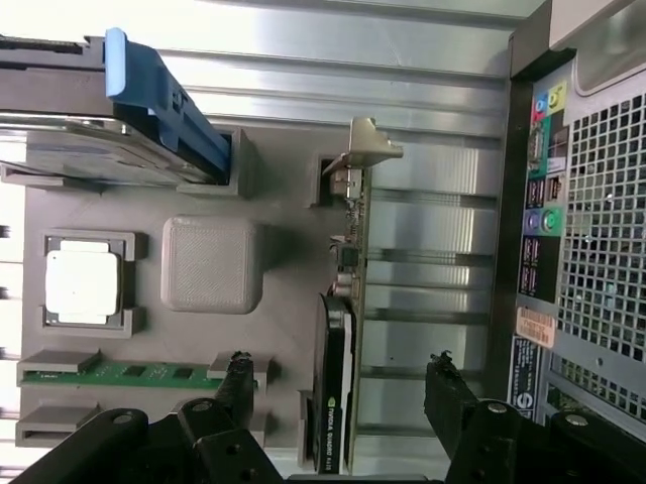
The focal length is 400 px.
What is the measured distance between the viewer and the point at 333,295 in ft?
0.66

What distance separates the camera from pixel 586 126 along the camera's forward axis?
195 millimetres

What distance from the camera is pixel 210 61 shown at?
25.5cm

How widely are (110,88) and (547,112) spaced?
23.0cm

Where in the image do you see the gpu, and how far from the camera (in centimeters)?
[335,403], 18.4 centimeters

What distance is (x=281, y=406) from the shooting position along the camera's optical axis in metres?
0.26

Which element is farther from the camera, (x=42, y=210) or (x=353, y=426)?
(x=42, y=210)

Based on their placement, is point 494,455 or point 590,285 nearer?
point 494,455

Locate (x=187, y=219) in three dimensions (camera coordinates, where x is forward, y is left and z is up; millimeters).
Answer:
(115, 39, 8)

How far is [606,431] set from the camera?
0.09 m

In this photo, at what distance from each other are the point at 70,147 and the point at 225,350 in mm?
161

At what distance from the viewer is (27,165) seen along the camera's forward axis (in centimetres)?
18.5

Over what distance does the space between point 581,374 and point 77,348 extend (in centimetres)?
29.0

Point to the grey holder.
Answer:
[234, 362]

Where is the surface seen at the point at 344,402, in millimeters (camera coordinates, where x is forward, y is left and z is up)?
(184, -10, -73)

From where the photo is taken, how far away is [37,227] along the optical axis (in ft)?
0.81

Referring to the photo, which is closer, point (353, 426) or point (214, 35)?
point (353, 426)

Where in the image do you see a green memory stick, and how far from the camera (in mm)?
[122,373], 239 mm

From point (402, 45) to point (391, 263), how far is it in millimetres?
143

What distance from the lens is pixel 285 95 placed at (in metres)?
0.26
